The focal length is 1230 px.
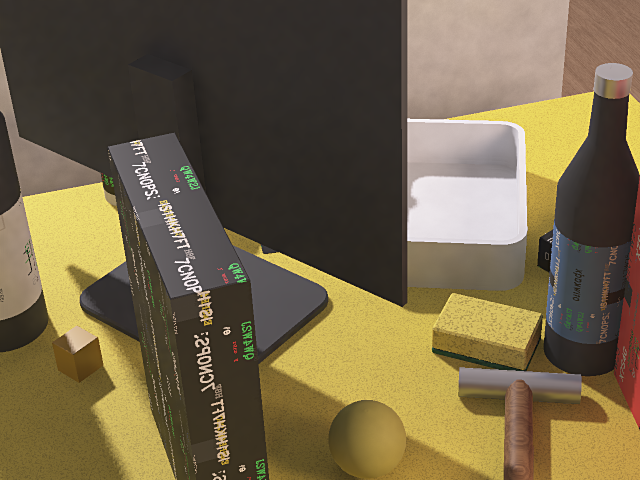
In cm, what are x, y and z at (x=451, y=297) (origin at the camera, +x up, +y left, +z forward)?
(-5.6, -12.9, 120.7)

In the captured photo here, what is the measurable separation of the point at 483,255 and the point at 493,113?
36.5 centimetres

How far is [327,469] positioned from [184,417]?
22.1 centimetres

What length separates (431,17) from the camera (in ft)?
5.518

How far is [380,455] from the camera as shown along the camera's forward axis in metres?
1.022

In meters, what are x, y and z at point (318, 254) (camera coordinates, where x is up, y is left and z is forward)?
(-0.013, 0.001, 1.103)

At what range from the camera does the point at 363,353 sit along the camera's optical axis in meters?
1.193

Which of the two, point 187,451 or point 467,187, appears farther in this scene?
point 467,187

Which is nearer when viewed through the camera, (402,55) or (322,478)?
(402,55)

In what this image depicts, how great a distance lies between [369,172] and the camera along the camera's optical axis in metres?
1.009

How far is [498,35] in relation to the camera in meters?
1.728

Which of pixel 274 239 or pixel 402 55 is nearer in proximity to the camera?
pixel 402 55

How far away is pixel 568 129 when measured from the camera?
1.516 metres

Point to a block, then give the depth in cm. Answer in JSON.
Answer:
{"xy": [77, 354], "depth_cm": 115.8}

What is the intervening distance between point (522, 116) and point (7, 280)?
694 millimetres

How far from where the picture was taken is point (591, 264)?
1078 mm

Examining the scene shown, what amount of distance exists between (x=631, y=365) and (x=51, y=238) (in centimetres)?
65.0

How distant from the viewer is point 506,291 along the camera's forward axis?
1.262 m

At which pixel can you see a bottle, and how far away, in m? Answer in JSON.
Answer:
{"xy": [593, 235], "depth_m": 1.060}
